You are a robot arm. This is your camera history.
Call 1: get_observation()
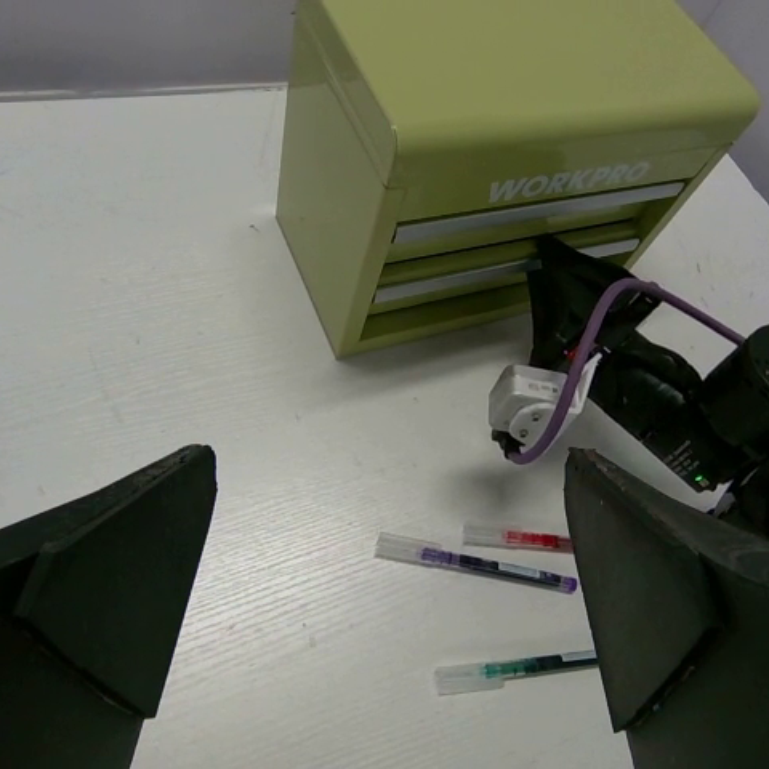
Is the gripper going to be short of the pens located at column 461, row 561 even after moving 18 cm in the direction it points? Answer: No.
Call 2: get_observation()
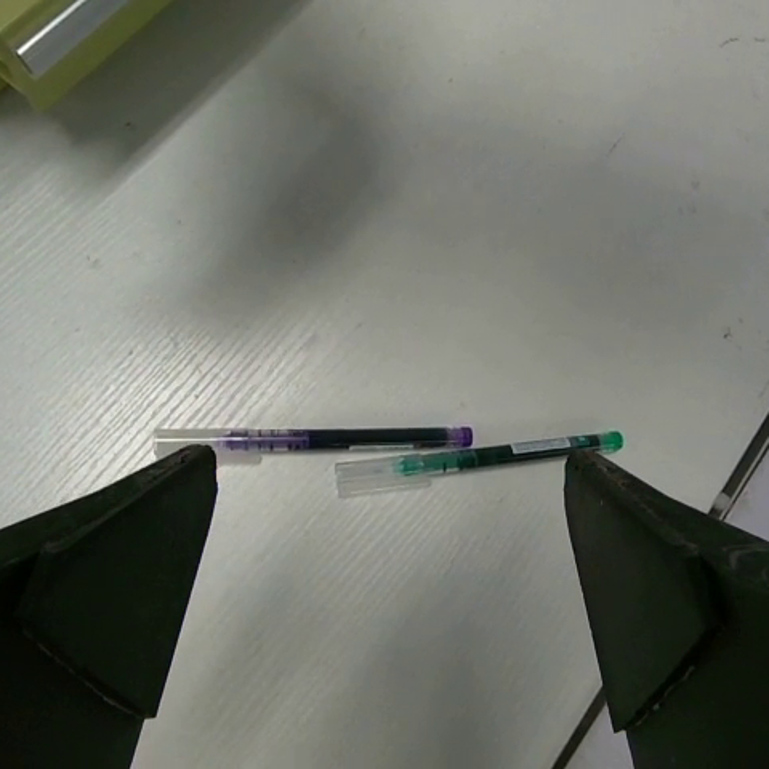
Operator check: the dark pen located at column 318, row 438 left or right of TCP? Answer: Left.
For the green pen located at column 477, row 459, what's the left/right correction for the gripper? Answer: Right: 3.7 cm.
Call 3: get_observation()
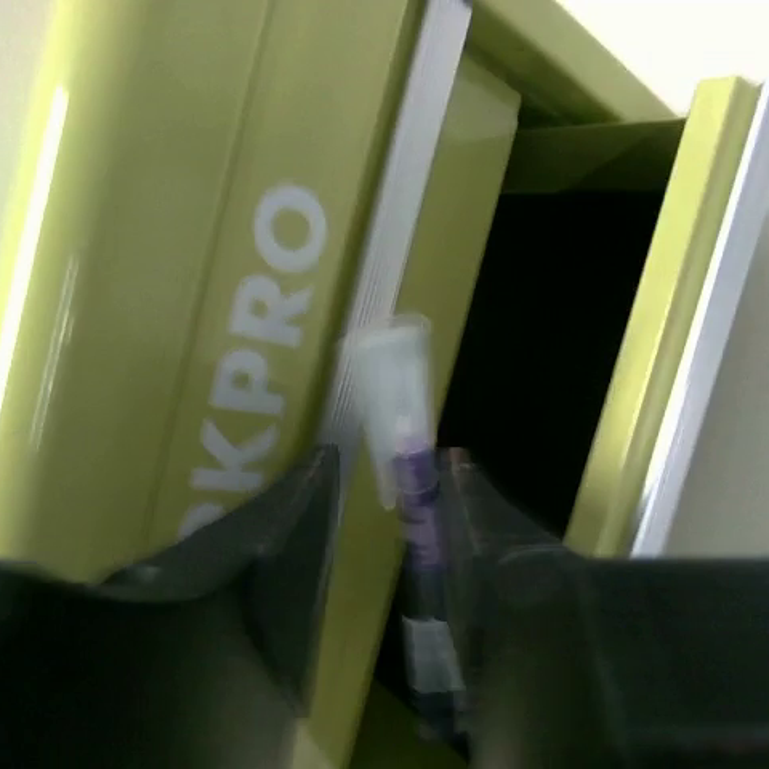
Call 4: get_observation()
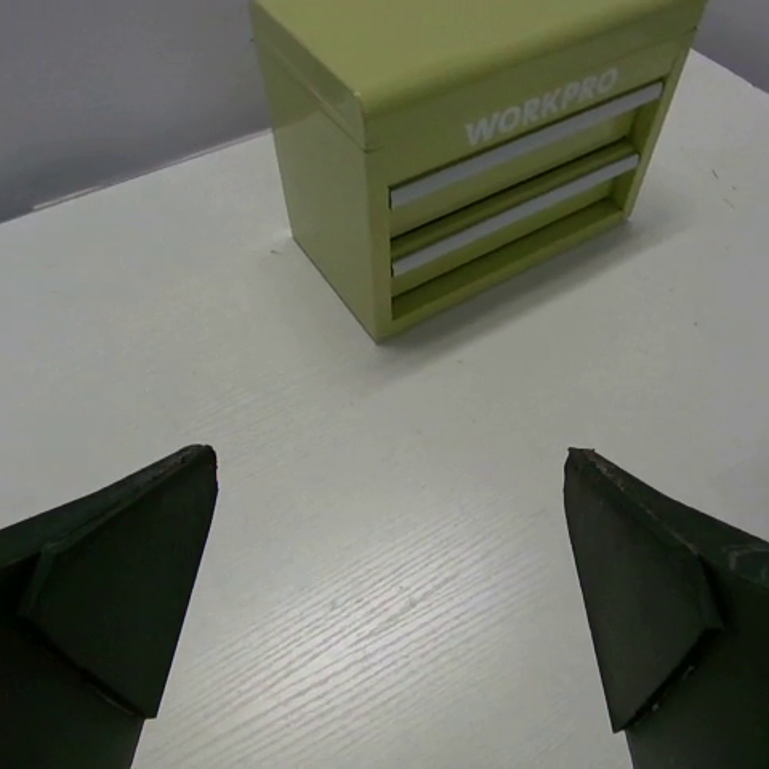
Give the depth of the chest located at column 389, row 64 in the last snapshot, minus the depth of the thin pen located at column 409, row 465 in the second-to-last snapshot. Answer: 20.5 cm.
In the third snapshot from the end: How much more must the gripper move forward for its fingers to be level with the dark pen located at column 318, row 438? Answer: 8.2 cm.
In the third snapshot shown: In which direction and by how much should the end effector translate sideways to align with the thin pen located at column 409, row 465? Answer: Right: 0.5 cm.
